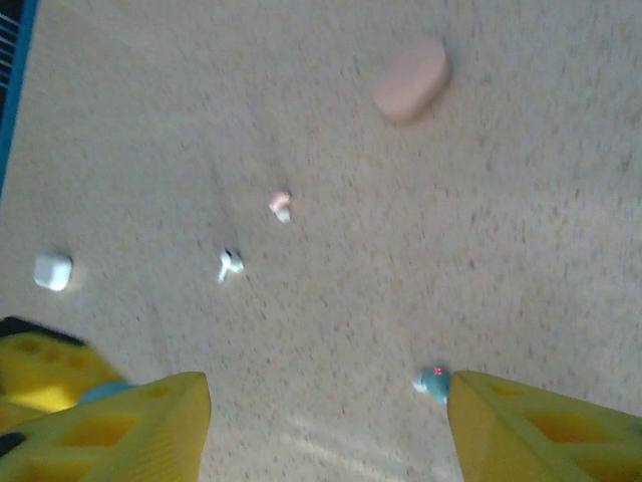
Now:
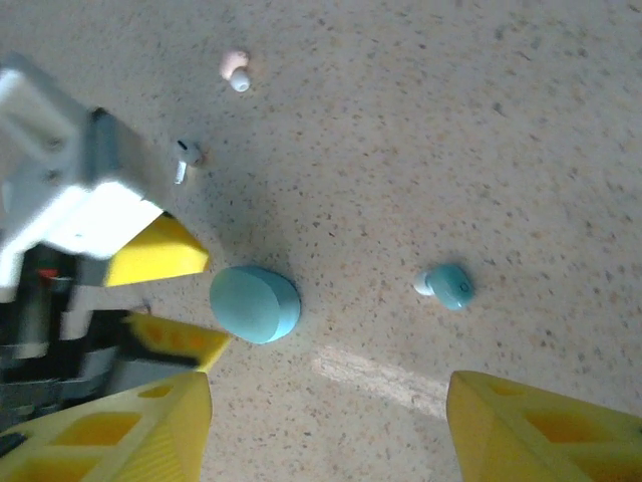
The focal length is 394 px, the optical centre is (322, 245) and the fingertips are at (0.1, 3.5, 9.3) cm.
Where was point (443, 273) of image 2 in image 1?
[434, 375]
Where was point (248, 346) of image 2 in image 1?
[269, 423]
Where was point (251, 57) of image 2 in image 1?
[292, 197]
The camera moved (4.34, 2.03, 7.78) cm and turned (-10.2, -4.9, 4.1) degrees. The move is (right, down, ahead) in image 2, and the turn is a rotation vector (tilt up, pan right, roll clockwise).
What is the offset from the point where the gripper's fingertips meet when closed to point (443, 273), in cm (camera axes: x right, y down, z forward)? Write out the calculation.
In image 1: (434, 375)
Lens distortion: small
Without the rotation = (434, 375) rotated by (10.2, 4.9, -4.1) degrees = (473, 294)
Disparity in x = 473 − 443 = 30 px
Pixels from centre = 473 − 322 = 151 px
Depth = (focal length × move right − pixels from centre × move ahead) / disparity = (394 × 4.34 − 151 × 7.78) / 30 = (1709.96 − 1174.78) / 30 = 535.18 / 30 = 17.8 cm
Right of the camera = (x − centre x) × depth / focal length = (443 − 322) × 17.8 / 394 = 5.5 cm
Down from the camera = (y − centre y) × depth / focal length = (273 − 245) × 17.8 / 394 = 1.3 cm
Offset = (right, down, depth) − fingertips = (5.5, 1.3, 17.8) − (0.1, 3.5, 9.3) = (5.4, -2.2, 8.5) cm
If I closed now, would that point be between the fingertips? no
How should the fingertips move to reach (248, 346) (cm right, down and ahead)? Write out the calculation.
In image 1: (269, 423)
Lens distortion: small
Without the rotation = (269, 423) rotated by (10.2, 4.9, -4.1) degrees = (315, 345)
Disparity in x = 315 − 248 = 67 px
Pixels from centre = 315 − 322 = -7 px
Depth = (focal length × move right − pixels from centre × move ahead) / disparity = (394 × 4.34 − (-7) × 7.78) / 67 = (1709.96 − (-54.46)) / 67 = 1764.42 / 67 = 26.3 cm
Right of the camera = (x − centre x) × depth / focal length = (248 − 322) × 26.3 / 394 = -4.9 cm
Down from the camera = (y − centre y) × depth / focal length = (346 − 245) × 26.3 / 394 = 6.7 cm
Offset = (right, down, depth) − fingertips = (-4.9, 6.7, 26.3) − (0.1, 3.5, 9.3) = (-5.0, 3.2, 17.0) cm
If I closed now, would that point be between the fingertips? no
